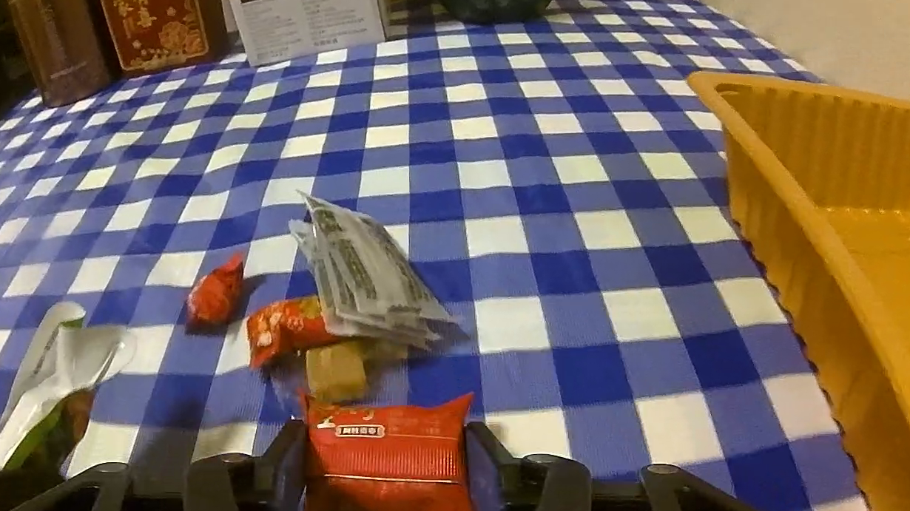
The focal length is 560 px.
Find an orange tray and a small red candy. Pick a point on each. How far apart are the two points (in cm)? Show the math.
Orange tray: at (853, 191), depth ≈ 23.0 cm
Small red candy: at (211, 302), depth ≈ 23.8 cm
Offset across the image ≈ 35.4 cm
Depth offset = 23.8 - 23.0 = 0.8 cm
Straight-line distance = √(offset across the image² + depth offset²) = √(35.4² + 0.8²) = 35.4 cm
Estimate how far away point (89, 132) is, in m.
0.438
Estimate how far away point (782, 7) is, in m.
0.387
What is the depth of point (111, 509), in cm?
7.2
